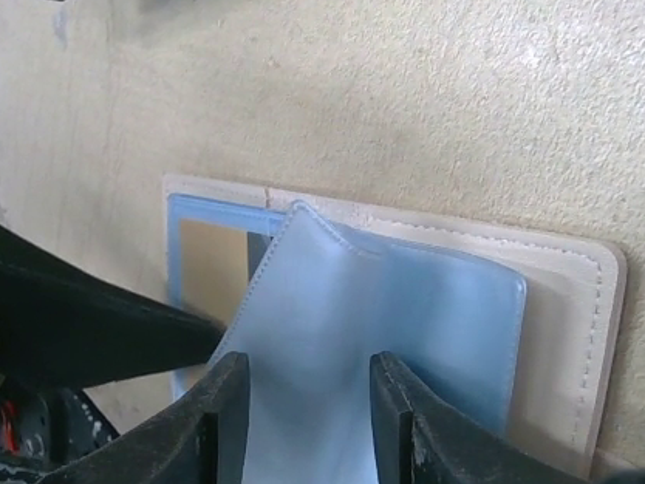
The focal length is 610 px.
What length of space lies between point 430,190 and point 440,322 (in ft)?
0.098

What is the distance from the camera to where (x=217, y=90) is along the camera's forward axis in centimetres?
19.4

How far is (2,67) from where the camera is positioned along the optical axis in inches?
13.18

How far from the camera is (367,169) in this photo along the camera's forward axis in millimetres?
153

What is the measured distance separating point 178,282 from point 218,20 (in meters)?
0.086

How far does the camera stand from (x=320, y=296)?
144 millimetres

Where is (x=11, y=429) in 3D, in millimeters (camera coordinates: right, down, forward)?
(-203, 122, 381)

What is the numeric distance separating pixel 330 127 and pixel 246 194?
4.1 cm

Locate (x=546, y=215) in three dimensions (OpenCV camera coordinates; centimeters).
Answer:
(4.4, -0.5, 12.0)

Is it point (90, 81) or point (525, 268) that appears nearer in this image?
point (525, 268)

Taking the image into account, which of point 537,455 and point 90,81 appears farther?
point 90,81

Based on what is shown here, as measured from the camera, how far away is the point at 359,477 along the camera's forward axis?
0.158 meters

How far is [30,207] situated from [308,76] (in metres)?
0.234

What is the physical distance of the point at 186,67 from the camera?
205mm

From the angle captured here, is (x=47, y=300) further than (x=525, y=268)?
Yes

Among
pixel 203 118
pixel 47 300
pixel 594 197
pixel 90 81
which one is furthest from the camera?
pixel 90 81

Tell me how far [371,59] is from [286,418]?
3.57 inches

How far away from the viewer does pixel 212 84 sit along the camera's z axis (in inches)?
7.72

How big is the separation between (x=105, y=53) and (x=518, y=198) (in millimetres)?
187

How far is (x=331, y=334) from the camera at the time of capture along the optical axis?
0.474 ft

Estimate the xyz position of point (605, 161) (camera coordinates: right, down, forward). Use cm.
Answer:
(5.1, -1.4, 11.1)

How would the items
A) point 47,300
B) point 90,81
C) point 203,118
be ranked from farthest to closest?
point 90,81
point 203,118
point 47,300

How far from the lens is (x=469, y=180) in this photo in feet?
0.433
